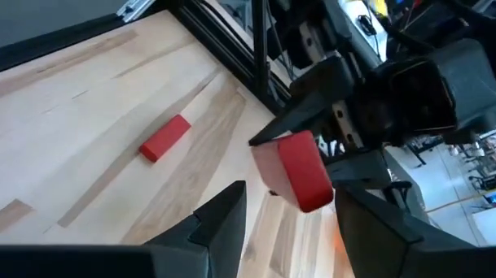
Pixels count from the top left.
**How far must I translate sideways so my jaws align with the red block at <165, 137>? Give it in cm.**
left: 13

**What forward advance puts the fingertips level with the red block at <165, 137>? Give it in cm. Number only.**
21

